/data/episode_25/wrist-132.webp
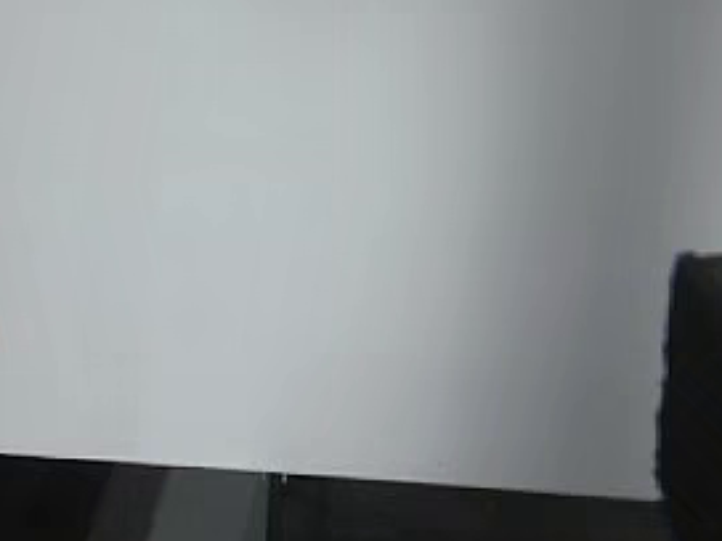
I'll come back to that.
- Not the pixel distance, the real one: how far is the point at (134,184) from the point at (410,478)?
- The distance is about 0.107 m.
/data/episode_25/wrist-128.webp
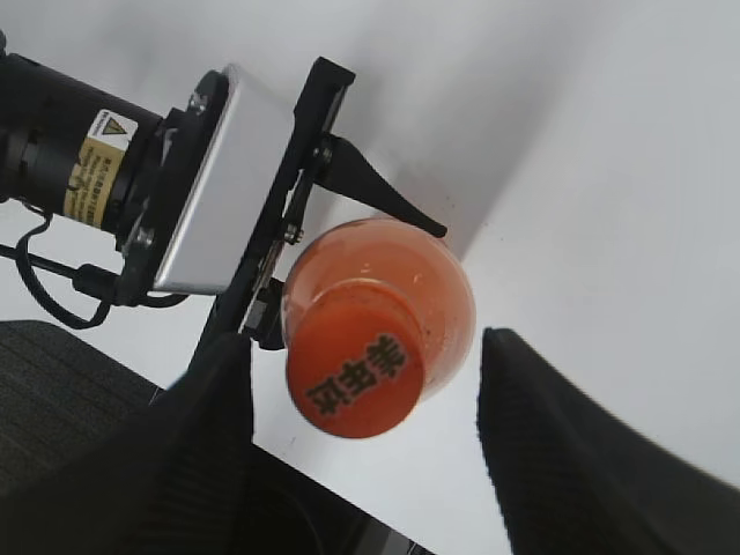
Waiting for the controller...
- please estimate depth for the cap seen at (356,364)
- Around 0.114 m.
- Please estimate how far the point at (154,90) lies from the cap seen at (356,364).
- My estimate is 0.319 m.
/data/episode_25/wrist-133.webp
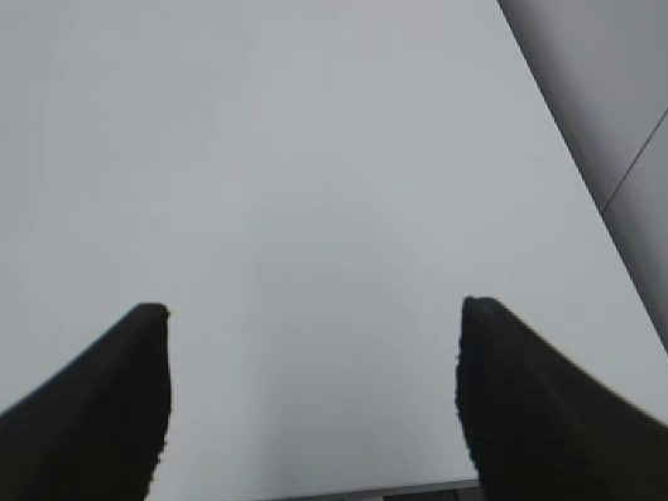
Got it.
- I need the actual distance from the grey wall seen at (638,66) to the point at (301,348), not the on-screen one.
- It comes to 0.302 m.
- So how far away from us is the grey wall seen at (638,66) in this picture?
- Close to 0.431 m.
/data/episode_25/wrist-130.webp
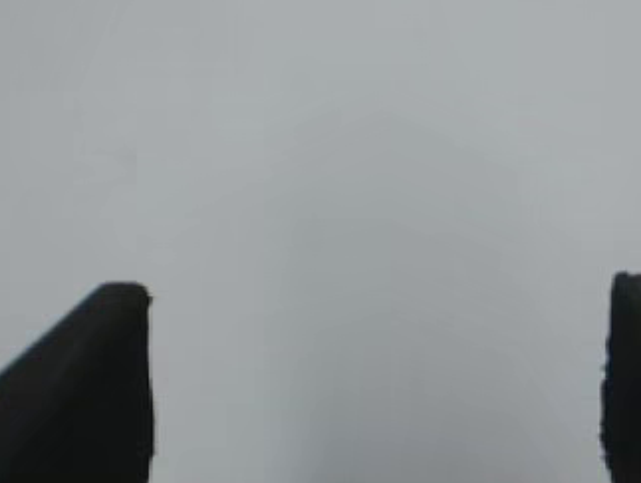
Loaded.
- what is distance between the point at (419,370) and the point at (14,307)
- Roughly 0.161 m in a straight line.
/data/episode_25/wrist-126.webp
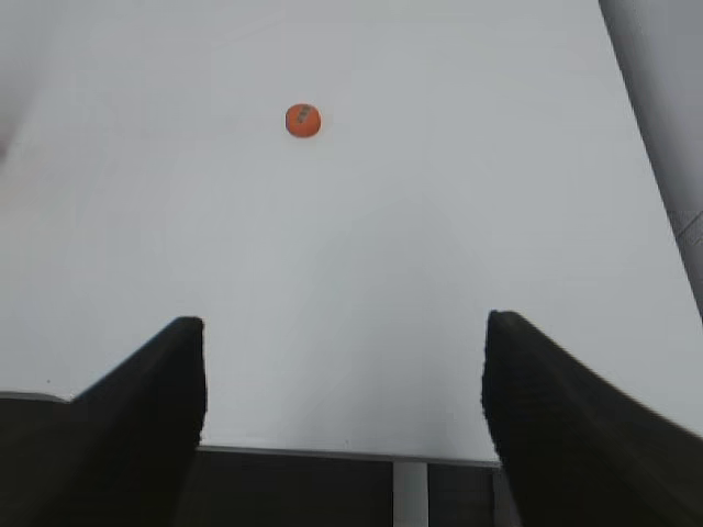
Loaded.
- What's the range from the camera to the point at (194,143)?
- The point at (194,143) sits about 0.443 m away.
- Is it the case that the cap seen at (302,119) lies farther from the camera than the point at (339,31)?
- no
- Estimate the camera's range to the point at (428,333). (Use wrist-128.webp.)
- It's about 0.136 m away.
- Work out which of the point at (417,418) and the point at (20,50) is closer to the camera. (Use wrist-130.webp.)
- The point at (417,418), it seems.
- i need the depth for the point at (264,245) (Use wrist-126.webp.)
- The depth is 0.398 m.
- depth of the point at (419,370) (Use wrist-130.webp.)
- Close to 0.382 m.
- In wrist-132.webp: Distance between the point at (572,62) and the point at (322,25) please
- approx 0.062 m
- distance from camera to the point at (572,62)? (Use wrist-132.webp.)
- 0.317 m, roughly.
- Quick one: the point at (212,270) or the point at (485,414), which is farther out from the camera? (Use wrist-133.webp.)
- The more distant is the point at (212,270).
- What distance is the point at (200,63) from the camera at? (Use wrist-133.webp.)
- 0.530 m from the camera.
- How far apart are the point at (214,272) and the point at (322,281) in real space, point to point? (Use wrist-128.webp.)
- approx 0.043 m
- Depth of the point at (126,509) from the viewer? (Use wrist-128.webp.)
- 0.063 m.
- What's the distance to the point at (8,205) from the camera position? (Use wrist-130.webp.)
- 0.426 m or so.
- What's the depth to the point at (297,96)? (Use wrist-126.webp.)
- The camera is 0.476 m from the point at (297,96).
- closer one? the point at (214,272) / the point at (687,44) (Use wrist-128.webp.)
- The point at (214,272) is closest.
